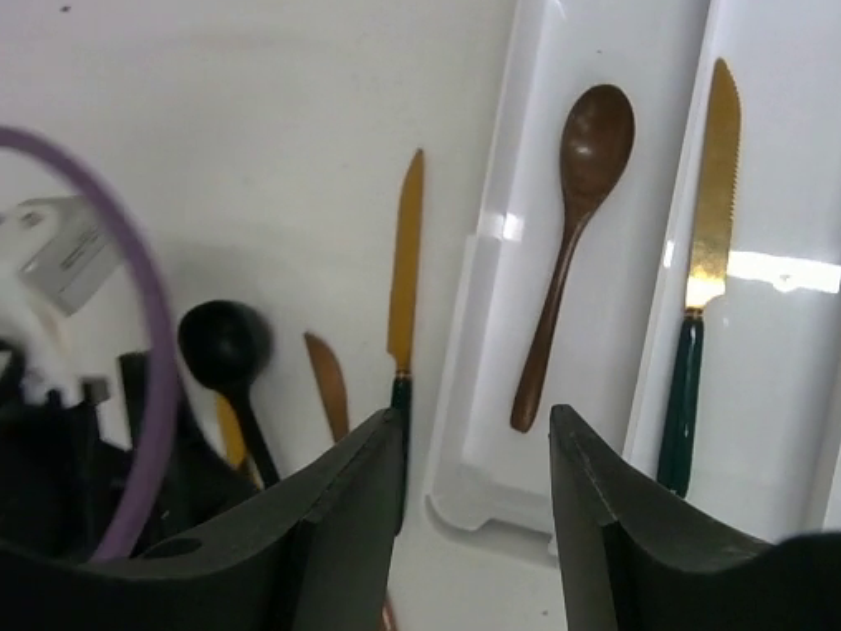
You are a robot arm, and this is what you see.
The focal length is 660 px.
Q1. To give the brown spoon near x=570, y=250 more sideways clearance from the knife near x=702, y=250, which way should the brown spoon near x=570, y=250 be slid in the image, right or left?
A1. left

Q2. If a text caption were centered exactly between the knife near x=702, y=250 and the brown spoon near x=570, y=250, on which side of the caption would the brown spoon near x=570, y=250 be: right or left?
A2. left

